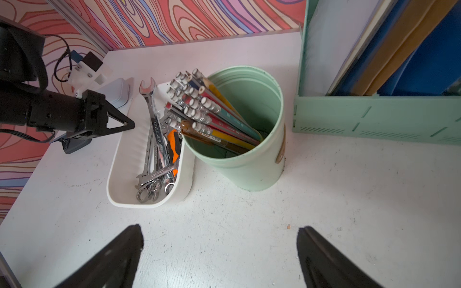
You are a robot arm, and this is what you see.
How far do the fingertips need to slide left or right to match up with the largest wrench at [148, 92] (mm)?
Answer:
left 176
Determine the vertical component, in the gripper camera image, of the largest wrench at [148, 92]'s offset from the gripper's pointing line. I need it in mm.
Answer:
up 21
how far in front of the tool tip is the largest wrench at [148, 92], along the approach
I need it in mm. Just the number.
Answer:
317
